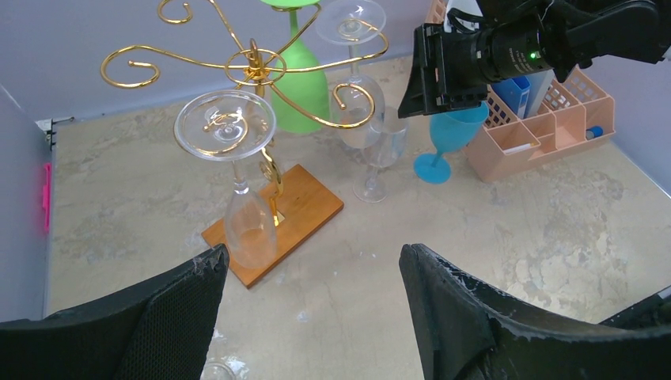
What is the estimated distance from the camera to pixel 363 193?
0.634 metres

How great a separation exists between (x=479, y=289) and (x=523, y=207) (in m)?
0.630

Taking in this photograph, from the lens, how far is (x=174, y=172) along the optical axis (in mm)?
630

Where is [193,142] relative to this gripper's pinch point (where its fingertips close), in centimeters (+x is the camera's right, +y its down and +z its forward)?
(-9.3, -6.0, 8.4)

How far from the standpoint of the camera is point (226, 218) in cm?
33.6

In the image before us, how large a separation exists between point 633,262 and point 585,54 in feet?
1.665

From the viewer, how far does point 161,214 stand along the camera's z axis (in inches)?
22.82

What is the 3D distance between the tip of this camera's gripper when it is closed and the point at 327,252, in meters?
0.423

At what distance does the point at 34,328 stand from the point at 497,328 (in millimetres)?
86

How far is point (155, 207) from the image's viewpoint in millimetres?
586

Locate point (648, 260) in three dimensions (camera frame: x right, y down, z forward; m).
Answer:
(0.550, 0.121, 0.600)

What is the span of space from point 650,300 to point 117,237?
88.1 cm

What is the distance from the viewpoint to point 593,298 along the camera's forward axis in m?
0.554

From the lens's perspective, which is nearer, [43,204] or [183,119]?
[183,119]

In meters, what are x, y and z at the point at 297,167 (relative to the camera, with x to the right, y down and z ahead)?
(-0.079, -0.048, 0.632)

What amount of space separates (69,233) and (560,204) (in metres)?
0.877

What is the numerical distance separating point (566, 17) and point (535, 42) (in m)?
0.028

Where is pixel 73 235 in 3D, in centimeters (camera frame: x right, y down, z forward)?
(-43.6, 6.9, 54.8)

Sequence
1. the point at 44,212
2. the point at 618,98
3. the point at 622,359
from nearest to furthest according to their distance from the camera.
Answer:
the point at 622,359 → the point at 44,212 → the point at 618,98

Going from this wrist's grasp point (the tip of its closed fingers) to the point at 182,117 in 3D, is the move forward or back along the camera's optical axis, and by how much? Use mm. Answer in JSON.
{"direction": "forward", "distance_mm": 91}

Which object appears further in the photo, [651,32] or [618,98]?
[618,98]

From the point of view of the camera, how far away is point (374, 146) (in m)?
0.510

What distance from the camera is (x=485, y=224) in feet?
2.023

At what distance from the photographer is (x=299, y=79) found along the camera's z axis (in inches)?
16.62

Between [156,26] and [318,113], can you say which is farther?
[156,26]

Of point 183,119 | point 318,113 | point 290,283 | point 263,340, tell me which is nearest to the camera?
point 183,119

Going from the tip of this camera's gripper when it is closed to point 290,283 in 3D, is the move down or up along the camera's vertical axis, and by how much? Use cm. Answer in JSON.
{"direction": "down", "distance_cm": 11.5}
